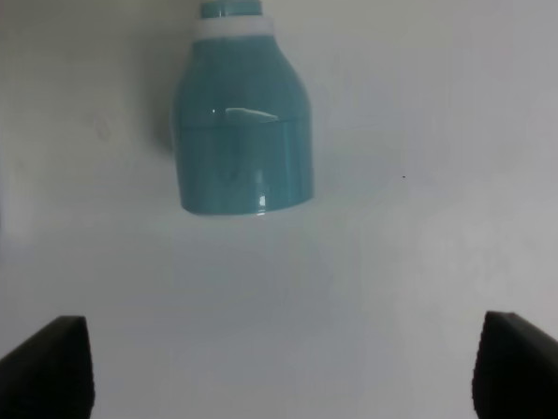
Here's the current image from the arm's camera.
The z-distance from the camera to pixel (208, 186) is 234mm.
The depth at pixel (536, 97) is 310mm.
In this image, the depth of pixel (347, 178) is roughly 318mm.
In this image, the depth of pixel (117, 392) is roughly 341mm.
From the viewpoint of this photo, pixel (317, 128) is 311mm away.
From where the picture was taken, pixel (24, 316) is about 330mm away.
